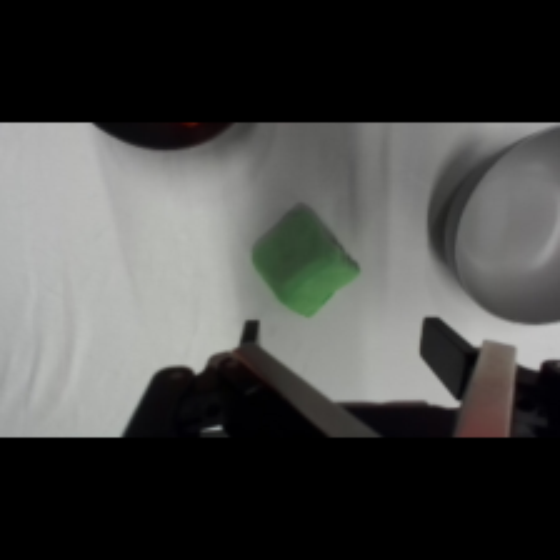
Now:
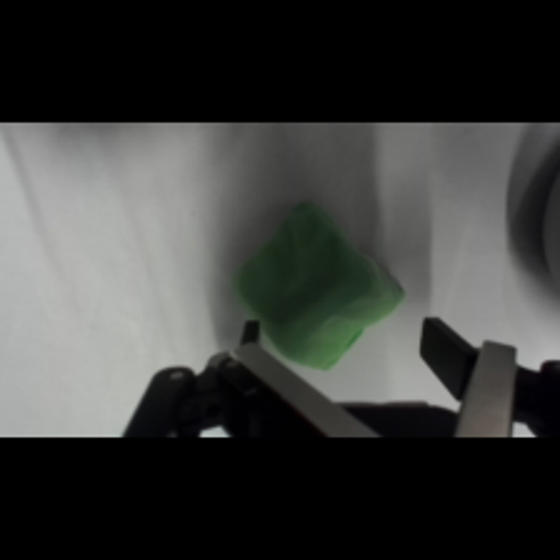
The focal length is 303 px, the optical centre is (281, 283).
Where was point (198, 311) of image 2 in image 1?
[228, 275]
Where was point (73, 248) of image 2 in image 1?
[153, 231]
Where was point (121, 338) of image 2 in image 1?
[177, 290]
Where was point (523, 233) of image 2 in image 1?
[437, 235]
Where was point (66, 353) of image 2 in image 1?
[141, 298]
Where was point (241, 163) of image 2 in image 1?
[260, 183]
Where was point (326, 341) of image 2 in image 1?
[307, 295]
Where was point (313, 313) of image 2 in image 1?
[300, 276]
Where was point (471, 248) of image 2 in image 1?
[404, 243]
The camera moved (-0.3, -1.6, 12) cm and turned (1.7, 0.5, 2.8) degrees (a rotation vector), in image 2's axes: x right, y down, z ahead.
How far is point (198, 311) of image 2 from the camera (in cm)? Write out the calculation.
Same point in image 1: (228, 275)
Lens distortion: small
Corrected for the turn = (228, 275) rotated by (-1.7, -0.5, -2.8) degrees = (225, 287)
Disparity in x = 225 - 198 = 27 px
Pixels from centre = 225 - 281 = -56 px
Depth = (focal length * move right - pixels from centre * move ahead) / disparity = (303 * (-0.3) - (-56) * 12) / 27 = (-90.9 - (-672)) / 27 = 581.1 / 27 = 21.5 cm
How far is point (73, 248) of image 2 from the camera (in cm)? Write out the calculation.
Same point in image 1: (153, 231)
Lens distortion: small
Corrected for the turn = (153, 231) rotated by (-1.7, -0.5, -2.8) degrees = (148, 246)
Disparity in x = 148 - 73 = 75 px
Pixels from centre = 148 - 281 = -133 px
Depth = (focal length * move right - pixels from centre * move ahead) / disparity = (303 * (-0.3) - (-133) * 12) / 75 = (-90.9 - (-1596)) / 75 = 1505.1 / 75 = 20.1 cm
